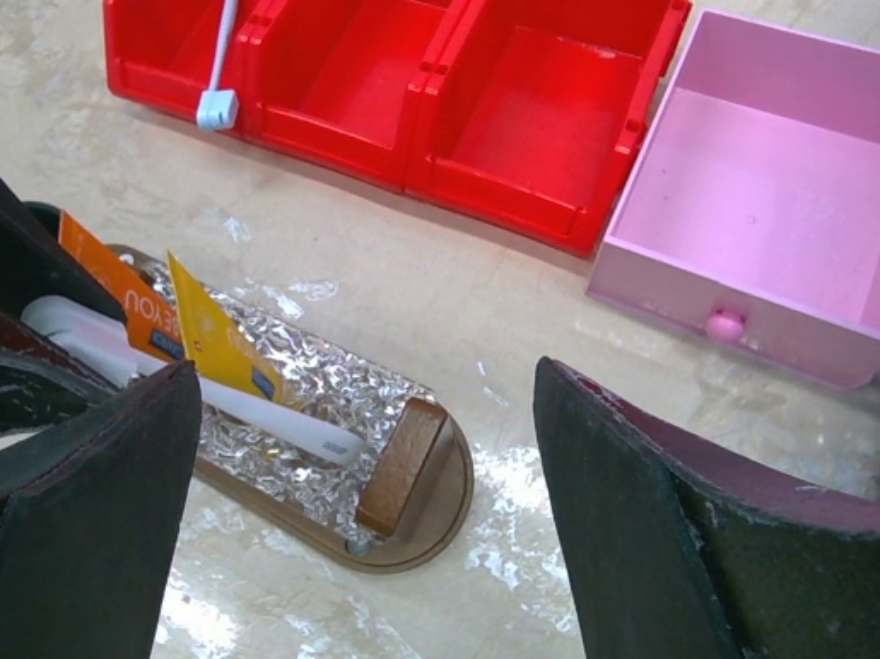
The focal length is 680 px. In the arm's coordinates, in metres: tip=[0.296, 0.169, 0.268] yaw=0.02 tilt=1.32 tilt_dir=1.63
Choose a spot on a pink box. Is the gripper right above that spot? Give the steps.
Pink box: pixel (754, 236)
Spot straight below the gripper: (439, 511)
Offset right in the picture ≈ 0.197 m
Offset up in the picture ≈ 0.156 m
Picture right, in the arm's axes = (cos(yaw), sin(yaw)) = (cos(0.02), sin(0.02)) = (1.000, 0.020)
Picture up, in the arm's axes = (-sin(yaw), cos(yaw)) = (-0.020, 1.000)
Move = offset right × picture right + offset up × picture up = 0.197 × (1.000, 0.020) + 0.156 × (-0.020, 1.000) = (0.194, 0.160) m
New position = tip + move = (0.296, 0.169) + (0.194, 0.160) = (0.490, 0.329) m
Length of the move = √(0.194² + 0.160²) = 0.251 m
Lined up (within 0.02 m)? 0.251 ≥ 0.02, so no
